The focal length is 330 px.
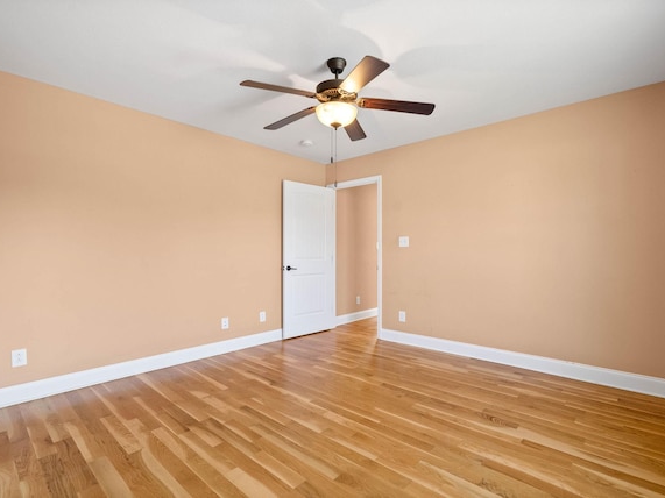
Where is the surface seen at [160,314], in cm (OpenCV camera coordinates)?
(-177, 68, 346)

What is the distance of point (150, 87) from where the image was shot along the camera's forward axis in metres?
2.83

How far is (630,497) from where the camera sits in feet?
5.14

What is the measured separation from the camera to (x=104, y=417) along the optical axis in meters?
2.42

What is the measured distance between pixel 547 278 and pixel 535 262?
191mm

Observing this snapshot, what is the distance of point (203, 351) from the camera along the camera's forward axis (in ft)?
12.3

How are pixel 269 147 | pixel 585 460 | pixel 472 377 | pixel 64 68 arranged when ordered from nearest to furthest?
pixel 585 460 < pixel 64 68 < pixel 472 377 < pixel 269 147

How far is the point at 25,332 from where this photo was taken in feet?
8.83

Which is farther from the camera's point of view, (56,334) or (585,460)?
(56,334)

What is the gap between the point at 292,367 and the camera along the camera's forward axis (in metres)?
3.43

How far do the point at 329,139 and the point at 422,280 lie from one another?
210cm

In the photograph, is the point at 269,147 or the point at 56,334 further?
the point at 269,147

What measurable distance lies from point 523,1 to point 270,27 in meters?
1.45

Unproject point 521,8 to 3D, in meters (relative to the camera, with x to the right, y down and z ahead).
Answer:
(1.07, -1.37, 1.88)

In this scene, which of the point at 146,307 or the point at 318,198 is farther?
the point at 318,198

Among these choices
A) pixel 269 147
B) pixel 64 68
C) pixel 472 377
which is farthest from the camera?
pixel 269 147

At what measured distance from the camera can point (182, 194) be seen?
363 cm

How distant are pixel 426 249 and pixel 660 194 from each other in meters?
2.14

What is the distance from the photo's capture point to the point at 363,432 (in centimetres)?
218

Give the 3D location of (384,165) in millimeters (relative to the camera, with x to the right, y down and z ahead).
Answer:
(715, -1133, 4528)

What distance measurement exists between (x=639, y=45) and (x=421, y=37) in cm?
148

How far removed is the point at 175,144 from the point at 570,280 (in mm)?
4171

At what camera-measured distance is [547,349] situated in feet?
10.5
